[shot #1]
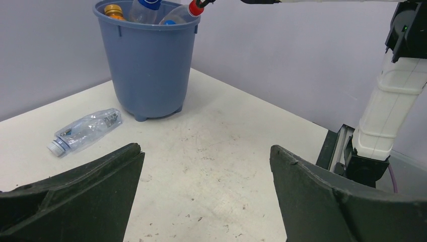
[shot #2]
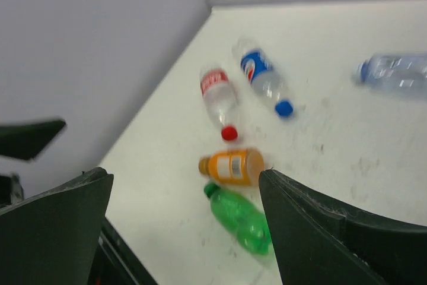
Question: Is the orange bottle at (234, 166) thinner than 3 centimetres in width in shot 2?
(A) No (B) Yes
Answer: A

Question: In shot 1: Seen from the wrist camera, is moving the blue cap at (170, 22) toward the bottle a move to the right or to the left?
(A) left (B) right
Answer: A

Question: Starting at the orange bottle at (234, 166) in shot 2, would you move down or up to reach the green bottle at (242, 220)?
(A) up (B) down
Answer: B

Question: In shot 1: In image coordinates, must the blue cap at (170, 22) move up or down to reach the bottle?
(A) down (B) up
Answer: A

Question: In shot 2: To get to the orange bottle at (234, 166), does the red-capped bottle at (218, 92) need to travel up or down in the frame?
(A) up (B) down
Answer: B

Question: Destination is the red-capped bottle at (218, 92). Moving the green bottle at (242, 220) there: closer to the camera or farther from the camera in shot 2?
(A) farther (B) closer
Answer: A

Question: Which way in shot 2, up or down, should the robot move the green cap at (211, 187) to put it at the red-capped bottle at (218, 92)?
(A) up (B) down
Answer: A

